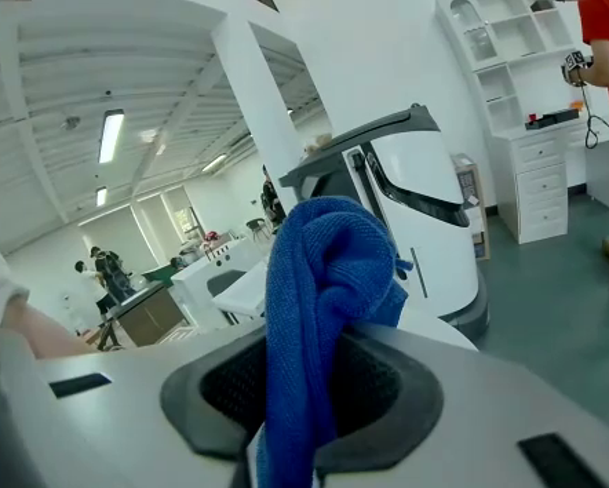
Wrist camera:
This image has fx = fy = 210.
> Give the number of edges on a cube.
12 edges
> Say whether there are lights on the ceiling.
Yes, there are lights on the ceiling.
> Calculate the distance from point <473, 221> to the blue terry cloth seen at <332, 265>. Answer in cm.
149.9 cm
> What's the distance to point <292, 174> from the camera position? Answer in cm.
84.3 cm
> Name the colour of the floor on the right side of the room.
dark green
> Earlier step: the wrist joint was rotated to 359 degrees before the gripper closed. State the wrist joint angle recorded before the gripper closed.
359 degrees
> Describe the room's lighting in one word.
bright
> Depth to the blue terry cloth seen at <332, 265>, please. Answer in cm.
9.5 cm
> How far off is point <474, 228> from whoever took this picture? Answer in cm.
114.2 cm
